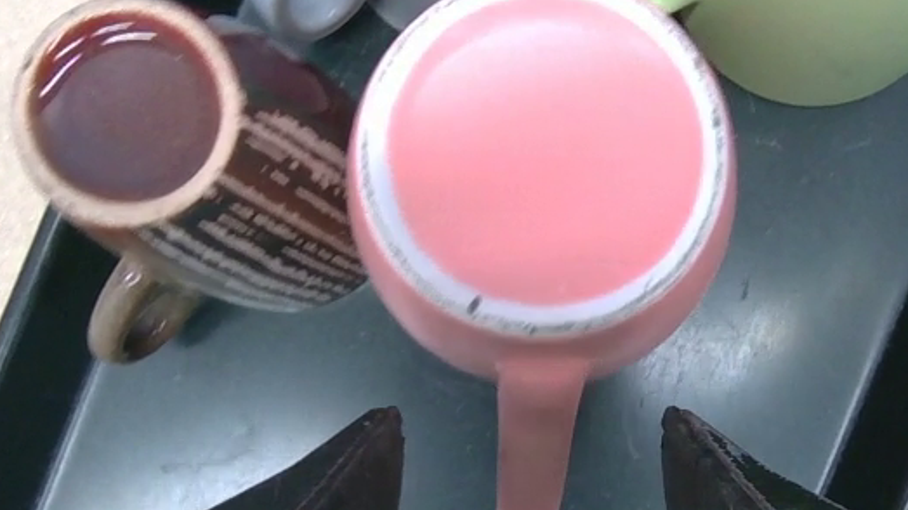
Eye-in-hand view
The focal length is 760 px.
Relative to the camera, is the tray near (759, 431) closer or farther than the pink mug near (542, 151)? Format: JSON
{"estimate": "farther"}

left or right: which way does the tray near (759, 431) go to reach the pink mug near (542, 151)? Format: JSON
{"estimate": "left"}

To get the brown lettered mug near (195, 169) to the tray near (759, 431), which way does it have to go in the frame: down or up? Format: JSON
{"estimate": "down"}

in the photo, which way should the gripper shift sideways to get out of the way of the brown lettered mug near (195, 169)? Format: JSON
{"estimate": "right"}

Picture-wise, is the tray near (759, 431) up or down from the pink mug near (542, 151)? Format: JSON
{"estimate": "down"}

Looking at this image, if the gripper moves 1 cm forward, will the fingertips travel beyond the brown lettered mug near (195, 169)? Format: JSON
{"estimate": false}

